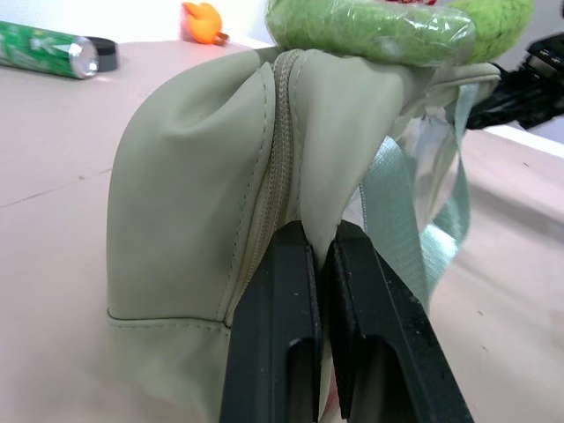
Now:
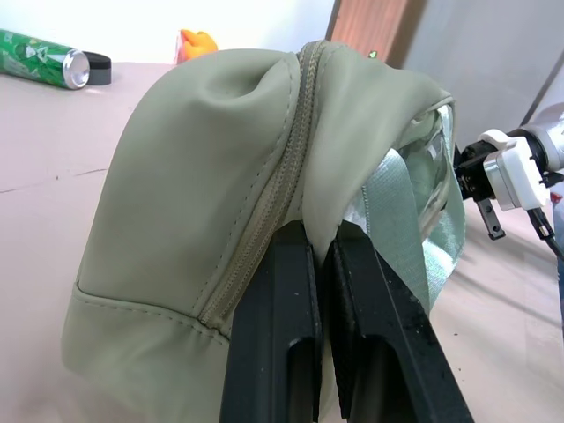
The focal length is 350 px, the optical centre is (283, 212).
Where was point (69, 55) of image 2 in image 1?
[74, 43]
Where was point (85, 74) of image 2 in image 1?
[93, 62]
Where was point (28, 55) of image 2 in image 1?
[34, 47]
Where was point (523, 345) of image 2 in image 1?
[548, 322]
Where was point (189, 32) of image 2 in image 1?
[191, 4]
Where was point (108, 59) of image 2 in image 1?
[113, 43]
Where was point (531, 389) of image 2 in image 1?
[556, 367]
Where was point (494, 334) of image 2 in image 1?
[518, 312]
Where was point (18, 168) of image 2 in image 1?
[42, 170]
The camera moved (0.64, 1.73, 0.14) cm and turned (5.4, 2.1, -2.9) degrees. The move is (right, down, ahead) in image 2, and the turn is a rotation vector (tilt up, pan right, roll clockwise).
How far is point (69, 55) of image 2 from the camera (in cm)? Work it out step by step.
In image 1: (74, 43)
Lens distortion: small
Corrected for the turn = (74, 43) rotated by (-5.4, -2.1, 2.9) degrees = (73, 69)
Disparity in y = 69 - 55 = 14 px
Pixels from centre = 69 - 212 = -143 px
Depth = (focal length · move down - pixels from centre · move ahead) / disparity = (350 · 1.73 - (-143) · 0.14) / 14 = (605.5 - (-20.02)) / 14 = 625.52 / 14 = 44.7 cm
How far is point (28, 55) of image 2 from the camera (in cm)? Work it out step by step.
In image 1: (34, 47)
Lens distortion: too large to triangulate
Depth ≈ 44.1 cm
